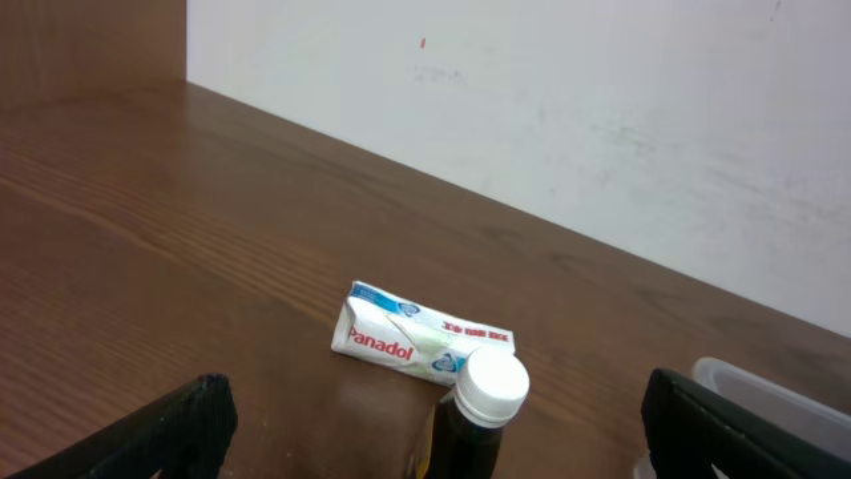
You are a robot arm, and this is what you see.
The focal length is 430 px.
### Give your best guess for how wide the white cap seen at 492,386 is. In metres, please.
0.028

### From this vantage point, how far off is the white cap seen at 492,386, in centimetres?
18.3

